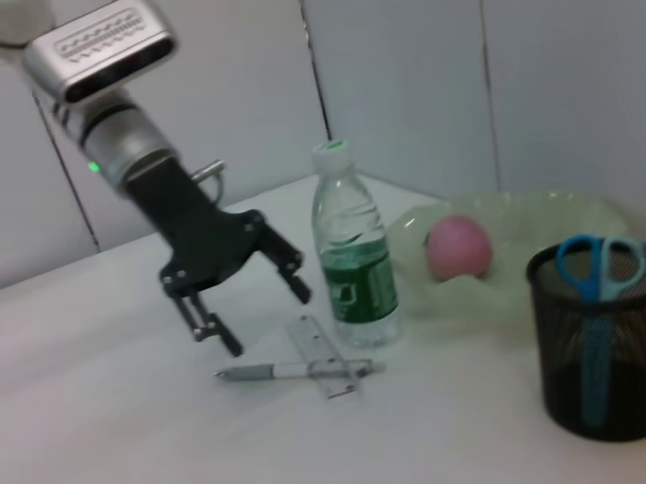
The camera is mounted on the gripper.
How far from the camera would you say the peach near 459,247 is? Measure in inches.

I'd estimate 22.6 inches.

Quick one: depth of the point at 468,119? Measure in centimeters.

Maybe 70.3 centimeters.

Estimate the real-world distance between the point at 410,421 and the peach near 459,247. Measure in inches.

About 7.6 inches apart.

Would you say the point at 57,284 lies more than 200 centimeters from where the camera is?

no

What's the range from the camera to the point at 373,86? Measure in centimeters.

The camera is 85.4 centimeters from the point at 373,86.

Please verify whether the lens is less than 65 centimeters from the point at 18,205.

no

